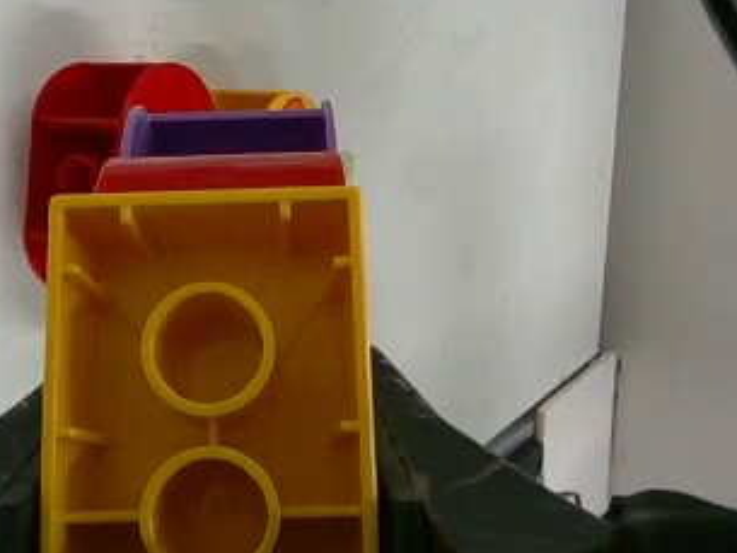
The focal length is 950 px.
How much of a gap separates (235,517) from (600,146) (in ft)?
2.12

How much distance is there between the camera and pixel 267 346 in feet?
0.34

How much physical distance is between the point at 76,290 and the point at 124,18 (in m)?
0.17

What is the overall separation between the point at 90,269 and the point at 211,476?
0.094ft

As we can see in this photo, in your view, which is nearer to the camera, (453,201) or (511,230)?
(453,201)

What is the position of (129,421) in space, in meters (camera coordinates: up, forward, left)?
(-0.017, 0.106, 0.027)

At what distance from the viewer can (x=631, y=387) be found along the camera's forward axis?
810 millimetres

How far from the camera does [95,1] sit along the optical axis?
24.8 cm

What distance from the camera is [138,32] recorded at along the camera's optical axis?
0.864 ft

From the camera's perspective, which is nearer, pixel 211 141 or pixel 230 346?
pixel 230 346

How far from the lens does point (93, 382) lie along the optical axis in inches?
4.18

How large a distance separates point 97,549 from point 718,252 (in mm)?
727

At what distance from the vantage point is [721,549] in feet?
0.12

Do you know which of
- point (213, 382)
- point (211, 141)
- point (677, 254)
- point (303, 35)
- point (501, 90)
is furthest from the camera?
point (677, 254)

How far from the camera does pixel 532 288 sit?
0.61 metres

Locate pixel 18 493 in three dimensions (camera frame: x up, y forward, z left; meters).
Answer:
(-0.020, 0.084, 0.032)

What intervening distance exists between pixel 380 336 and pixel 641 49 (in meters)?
0.45

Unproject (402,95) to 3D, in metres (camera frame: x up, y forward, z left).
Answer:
(0.079, 0.414, -0.014)

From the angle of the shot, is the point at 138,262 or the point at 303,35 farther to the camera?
the point at 303,35

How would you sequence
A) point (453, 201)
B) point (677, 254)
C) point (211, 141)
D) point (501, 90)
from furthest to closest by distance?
point (677, 254) > point (501, 90) > point (453, 201) > point (211, 141)

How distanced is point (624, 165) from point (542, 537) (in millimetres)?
741

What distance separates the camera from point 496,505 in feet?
0.28

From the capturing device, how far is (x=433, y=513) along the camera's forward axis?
8.2cm
